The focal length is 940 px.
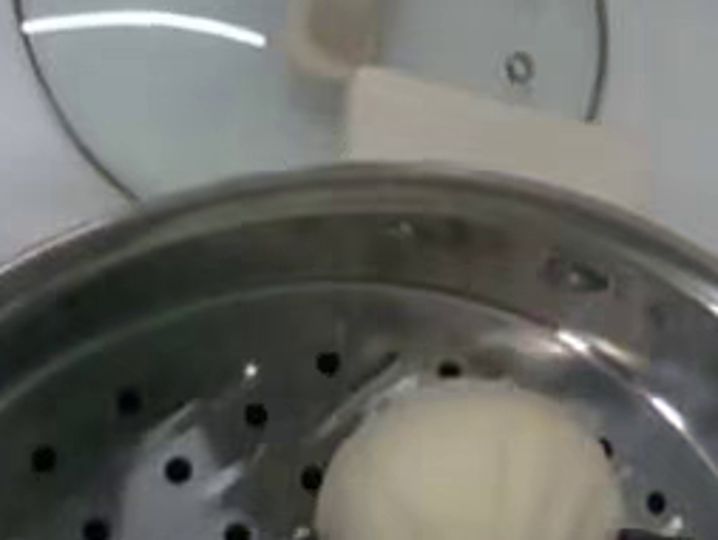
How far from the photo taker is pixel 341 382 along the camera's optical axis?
256 millimetres

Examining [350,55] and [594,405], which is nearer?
[594,405]

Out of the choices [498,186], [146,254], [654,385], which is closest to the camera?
[146,254]

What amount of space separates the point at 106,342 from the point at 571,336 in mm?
123

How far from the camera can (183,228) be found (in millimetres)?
187

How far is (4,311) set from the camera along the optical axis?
174mm

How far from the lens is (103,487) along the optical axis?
0.780 ft

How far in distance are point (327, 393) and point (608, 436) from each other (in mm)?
83

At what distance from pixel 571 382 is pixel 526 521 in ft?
0.19

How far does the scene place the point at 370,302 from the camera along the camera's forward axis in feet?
0.85

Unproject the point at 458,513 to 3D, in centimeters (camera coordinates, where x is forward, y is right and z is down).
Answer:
(21.4, 2.3, 5.6)

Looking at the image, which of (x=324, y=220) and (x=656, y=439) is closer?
(x=324, y=220)

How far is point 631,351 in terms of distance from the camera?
249 millimetres

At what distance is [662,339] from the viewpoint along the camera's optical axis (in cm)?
23.9

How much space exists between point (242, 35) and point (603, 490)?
300mm

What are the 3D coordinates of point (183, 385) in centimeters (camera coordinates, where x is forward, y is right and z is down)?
(24.8, -4.5, 3.0)

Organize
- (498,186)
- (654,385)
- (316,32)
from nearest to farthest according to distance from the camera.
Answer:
(498,186), (654,385), (316,32)

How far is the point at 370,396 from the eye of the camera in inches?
10.09

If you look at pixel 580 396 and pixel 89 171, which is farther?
pixel 89 171

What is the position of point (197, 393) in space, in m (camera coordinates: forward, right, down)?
(0.248, -0.042, 0.033)

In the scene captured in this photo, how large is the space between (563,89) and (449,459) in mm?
294

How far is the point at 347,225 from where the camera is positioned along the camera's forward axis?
21.6cm

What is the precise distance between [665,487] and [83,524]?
16.1 cm
